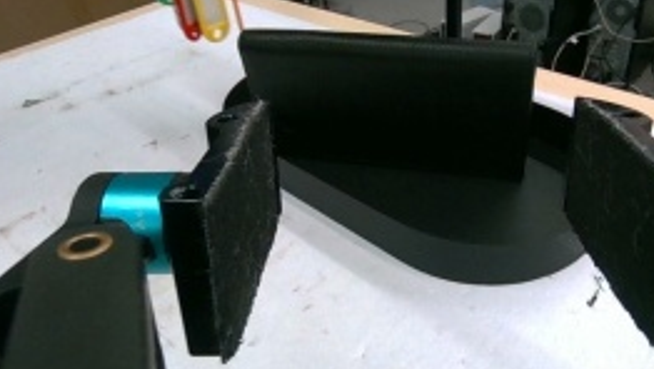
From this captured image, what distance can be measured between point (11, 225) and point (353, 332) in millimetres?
251

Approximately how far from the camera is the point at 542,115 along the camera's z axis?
360 millimetres

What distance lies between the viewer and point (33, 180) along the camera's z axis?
422 mm

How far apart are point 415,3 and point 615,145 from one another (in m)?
2.605

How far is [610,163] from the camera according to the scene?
9.1 cm

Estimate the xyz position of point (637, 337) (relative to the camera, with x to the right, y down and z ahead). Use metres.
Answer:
(0.147, 0.073, 0.245)

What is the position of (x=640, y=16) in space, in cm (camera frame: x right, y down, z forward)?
(91.7, -49.4, 148.8)

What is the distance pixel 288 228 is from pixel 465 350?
0.440 ft

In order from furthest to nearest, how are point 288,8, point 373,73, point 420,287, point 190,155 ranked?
point 288,8, point 190,155, point 373,73, point 420,287

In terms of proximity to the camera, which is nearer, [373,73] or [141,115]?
[373,73]

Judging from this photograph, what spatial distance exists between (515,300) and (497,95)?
4.65 inches

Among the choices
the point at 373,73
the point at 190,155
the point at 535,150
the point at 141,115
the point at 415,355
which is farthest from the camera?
the point at 141,115

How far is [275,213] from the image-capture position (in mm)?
118

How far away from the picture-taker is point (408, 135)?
35.1 centimetres

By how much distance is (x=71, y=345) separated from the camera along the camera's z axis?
2.29 inches

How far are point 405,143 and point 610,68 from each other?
1.536 m

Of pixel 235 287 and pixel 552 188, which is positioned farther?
pixel 552 188

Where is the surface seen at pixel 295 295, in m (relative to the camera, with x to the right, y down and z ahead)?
(-0.016, 0.059, 0.296)

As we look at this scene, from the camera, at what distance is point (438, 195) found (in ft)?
1.132

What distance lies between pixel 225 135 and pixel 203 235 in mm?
24

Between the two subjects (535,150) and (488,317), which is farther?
(535,150)

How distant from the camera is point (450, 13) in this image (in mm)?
363

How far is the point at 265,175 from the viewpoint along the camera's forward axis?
108 mm
